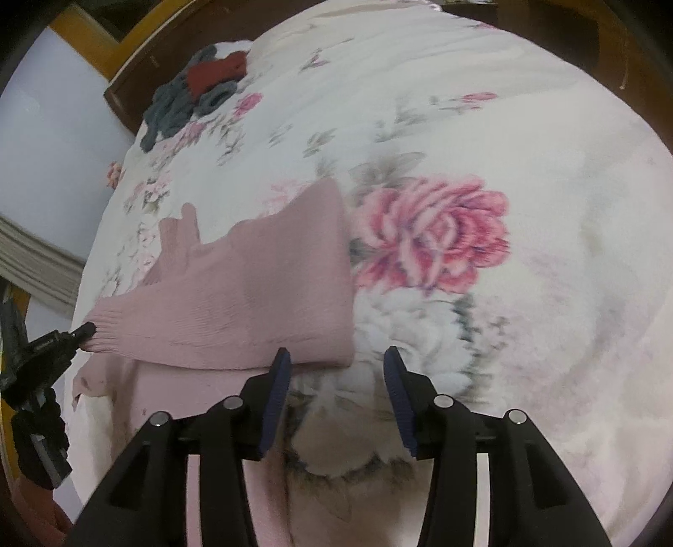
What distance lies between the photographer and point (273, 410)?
8.3cm

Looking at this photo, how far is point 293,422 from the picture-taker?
0.551 ft

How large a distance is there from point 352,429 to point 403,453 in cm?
3.7

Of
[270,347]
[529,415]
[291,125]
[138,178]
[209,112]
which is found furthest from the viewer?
[138,178]

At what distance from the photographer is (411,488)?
4.44 inches

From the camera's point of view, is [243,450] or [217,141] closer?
[243,450]

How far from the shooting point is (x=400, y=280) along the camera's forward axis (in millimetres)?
170

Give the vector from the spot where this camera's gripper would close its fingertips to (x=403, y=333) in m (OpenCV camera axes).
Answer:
(0.040, -0.006, 0.026)

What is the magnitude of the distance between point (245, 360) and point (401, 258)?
0.481 ft

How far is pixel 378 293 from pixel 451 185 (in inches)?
4.02

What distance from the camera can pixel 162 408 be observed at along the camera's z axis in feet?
0.711

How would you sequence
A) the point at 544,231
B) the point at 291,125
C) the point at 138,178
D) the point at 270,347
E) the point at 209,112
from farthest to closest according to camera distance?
the point at 138,178 → the point at 209,112 → the point at 291,125 → the point at 270,347 → the point at 544,231

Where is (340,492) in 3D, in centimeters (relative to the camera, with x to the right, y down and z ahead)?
(0.3, 13.7, 13.0)

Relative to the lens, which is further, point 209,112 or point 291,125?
point 209,112

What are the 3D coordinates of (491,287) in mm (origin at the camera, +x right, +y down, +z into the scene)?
(94, 1, 138)

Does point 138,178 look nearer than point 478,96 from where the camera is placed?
No

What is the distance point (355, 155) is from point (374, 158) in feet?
0.079

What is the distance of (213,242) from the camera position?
304 mm

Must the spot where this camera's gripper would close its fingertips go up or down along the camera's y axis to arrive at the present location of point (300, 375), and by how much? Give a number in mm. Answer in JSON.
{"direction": "down", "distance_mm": 30}

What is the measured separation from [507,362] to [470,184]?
131 mm

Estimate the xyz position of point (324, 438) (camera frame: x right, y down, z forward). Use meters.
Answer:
(-0.009, 0.103, 0.153)

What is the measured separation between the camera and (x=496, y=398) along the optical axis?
11.4 centimetres

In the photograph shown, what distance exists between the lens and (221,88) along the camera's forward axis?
0.571 metres

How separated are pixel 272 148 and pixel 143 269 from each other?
14.02 inches

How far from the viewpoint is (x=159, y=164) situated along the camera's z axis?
62.3cm

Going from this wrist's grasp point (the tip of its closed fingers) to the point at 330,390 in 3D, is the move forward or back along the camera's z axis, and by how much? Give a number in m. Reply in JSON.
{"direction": "forward", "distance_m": 0.035}

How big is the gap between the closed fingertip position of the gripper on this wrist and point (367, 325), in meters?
0.046
